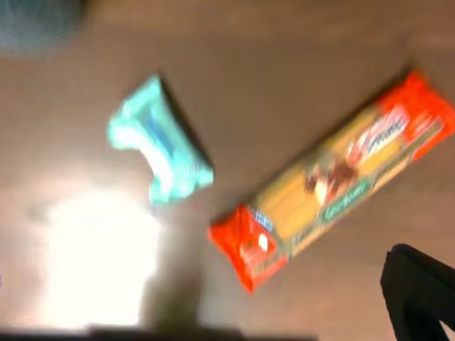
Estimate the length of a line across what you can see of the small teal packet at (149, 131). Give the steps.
Actual span ≈ 12.9 cm
Edge pixels: (129, 95), (185, 197)
Apparent span = √((185 - 129)² + (197 - 95)²) = 116 px
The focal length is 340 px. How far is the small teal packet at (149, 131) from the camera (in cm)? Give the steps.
Distance from the camera = focal length × actual span / apparent span = 340 × 12.9 / 116 = 37.8 cm
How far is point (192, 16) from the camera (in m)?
0.387
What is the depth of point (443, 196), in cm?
42.7
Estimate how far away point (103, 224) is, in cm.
41.5
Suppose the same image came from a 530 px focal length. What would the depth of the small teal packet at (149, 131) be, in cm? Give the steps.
Distance from the camera = focal length × actual span / apparent span = 530 × 12.9 / 116 = 58.9 cm
